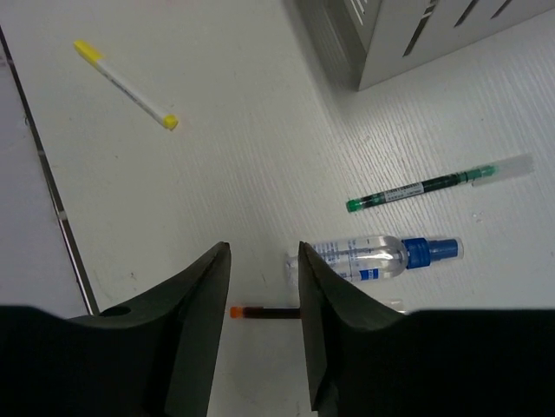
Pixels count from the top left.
Judging from the image, how far is the spot at x=440, y=206 from the spot at x=169, y=170 (centimetres)? No need to be exact. 23
What depth would a depth sensor at the camera report for the spot at x=128, y=298 (centimetres)? No need to be exact. 31
For this image, is the camera closer to the spot at x=386, y=259 or not, when compared with the spot at x=169, y=170? Yes
Compared with the spot at x=440, y=206, is the spot at x=98, y=108 closer to the camera? No
What distance is the spot at x=136, y=148 from the camera at (centimetres)? No need to be exact. 31
What is the depth value of the spot at x=235, y=49 (centimetres)? No need to be exact. 29
